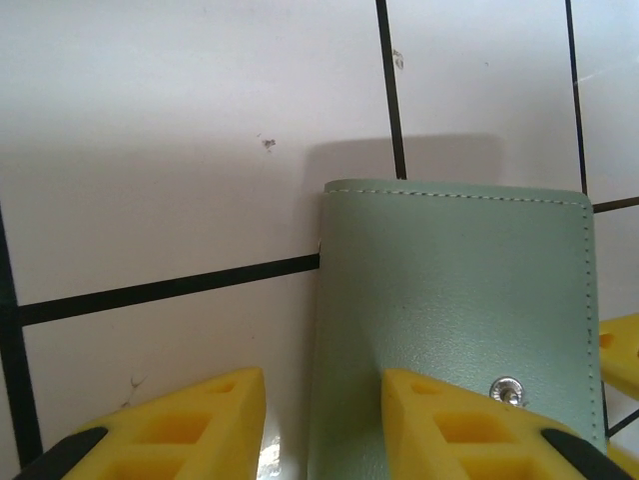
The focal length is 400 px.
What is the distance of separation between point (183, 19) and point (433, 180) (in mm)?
83

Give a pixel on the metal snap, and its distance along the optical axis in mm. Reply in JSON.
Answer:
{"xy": [509, 390], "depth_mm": 98}

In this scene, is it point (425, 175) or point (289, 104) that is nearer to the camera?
point (289, 104)

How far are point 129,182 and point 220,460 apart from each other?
0.06 metres

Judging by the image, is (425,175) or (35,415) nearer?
(35,415)

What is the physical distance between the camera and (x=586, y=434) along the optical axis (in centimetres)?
10.0

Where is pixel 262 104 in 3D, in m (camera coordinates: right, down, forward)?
(-0.014, -0.034, 0.099)

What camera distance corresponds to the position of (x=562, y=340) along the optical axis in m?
0.10

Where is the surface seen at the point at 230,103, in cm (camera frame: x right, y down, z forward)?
(-2.1, -3.3, 9.5)

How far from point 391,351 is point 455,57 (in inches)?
3.91

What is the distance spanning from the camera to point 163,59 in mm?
88

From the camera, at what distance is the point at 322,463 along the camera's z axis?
9.4cm

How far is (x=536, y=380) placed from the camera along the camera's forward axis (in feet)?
0.32

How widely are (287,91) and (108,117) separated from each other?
43 millimetres

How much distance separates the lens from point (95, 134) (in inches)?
3.21

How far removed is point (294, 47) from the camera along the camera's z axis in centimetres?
10.3

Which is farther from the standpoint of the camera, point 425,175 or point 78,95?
point 425,175

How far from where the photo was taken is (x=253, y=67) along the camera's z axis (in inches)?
3.85
